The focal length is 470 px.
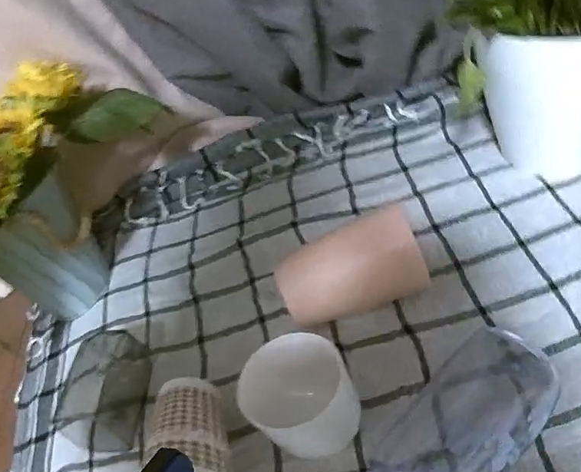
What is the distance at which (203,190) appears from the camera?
60.3cm

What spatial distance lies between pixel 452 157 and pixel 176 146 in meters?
0.35

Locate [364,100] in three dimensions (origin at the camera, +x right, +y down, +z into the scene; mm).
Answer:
(86, -169, 565)

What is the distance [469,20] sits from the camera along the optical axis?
0.36 meters

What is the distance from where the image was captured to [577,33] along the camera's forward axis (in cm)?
35.0

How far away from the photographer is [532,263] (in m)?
0.35

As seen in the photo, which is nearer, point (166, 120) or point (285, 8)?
point (285, 8)

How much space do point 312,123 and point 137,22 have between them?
0.876 feet

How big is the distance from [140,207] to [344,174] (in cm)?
27.2

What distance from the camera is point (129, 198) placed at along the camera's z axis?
60.8cm

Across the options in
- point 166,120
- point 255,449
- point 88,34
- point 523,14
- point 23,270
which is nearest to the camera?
point 255,449

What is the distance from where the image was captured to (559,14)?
0.35 m

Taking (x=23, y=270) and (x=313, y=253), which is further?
(x=23, y=270)

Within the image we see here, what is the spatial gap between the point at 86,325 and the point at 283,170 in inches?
11.76

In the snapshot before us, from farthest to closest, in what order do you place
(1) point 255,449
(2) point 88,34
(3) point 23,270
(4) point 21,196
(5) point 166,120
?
(5) point 166,120, (2) point 88,34, (3) point 23,270, (4) point 21,196, (1) point 255,449

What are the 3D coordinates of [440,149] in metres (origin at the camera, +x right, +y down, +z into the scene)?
(0.167, -0.103, 0.516)

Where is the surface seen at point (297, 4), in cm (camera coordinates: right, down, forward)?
(-0.3, -26.1, 48.9)

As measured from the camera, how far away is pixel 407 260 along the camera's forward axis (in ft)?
1.10

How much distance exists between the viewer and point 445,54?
0.55 m

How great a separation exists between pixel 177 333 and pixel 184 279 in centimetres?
7.1

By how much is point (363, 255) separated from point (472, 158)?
8.77 inches

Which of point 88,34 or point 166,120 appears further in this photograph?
point 166,120

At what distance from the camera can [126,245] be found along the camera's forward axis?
595 millimetres
